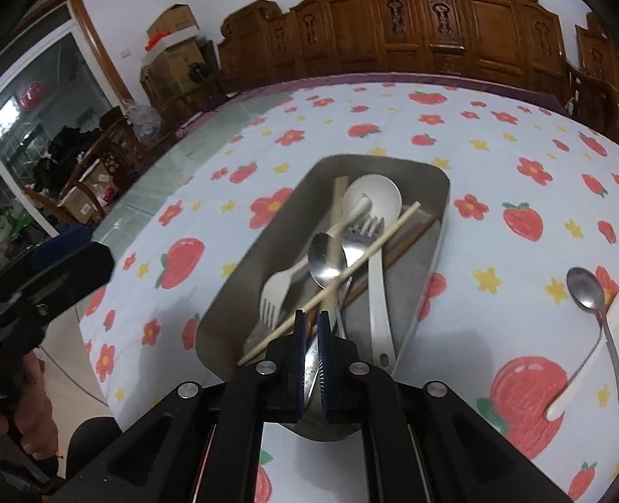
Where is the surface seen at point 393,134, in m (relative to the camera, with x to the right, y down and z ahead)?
(0.122, -0.172, 0.323)

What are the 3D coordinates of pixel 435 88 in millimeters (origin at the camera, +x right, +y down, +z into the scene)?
(279, -362, 414)

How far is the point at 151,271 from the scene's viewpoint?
296 millimetres

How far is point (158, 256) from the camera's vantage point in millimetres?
312

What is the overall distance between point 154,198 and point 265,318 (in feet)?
1.435

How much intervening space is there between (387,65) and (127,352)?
1.360 m

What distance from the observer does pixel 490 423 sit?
0.099m

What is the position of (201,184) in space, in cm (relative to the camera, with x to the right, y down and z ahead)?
(-19.2, -12.0, 40.4)

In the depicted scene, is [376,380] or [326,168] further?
[326,168]

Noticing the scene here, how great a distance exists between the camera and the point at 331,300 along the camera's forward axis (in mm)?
181

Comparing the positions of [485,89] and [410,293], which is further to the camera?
[485,89]

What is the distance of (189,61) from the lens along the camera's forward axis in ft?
4.167

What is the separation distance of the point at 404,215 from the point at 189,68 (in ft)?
6.423

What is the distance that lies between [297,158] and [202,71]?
1.591 metres

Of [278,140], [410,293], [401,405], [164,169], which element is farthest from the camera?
[164,169]

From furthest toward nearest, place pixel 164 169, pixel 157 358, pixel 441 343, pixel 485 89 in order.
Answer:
pixel 485 89 → pixel 164 169 → pixel 157 358 → pixel 441 343

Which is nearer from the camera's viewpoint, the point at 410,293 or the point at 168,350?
the point at 410,293

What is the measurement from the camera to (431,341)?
150 millimetres

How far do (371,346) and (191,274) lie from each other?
21.3 cm

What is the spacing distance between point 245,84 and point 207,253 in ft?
5.478

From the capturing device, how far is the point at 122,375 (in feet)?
0.663

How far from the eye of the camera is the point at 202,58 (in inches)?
52.47

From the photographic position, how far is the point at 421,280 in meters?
0.179
